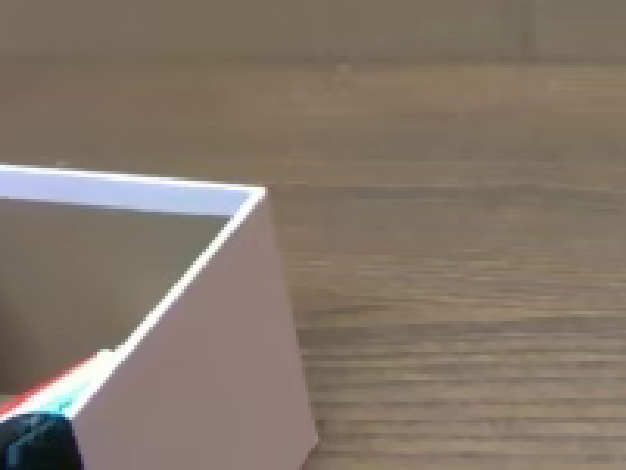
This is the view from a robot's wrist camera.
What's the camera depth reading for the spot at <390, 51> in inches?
roughly 25.5in
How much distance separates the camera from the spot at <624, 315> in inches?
roughly 15.7in
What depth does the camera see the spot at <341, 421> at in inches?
roughly 15.1in
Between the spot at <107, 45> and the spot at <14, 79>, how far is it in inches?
roughly 2.4in
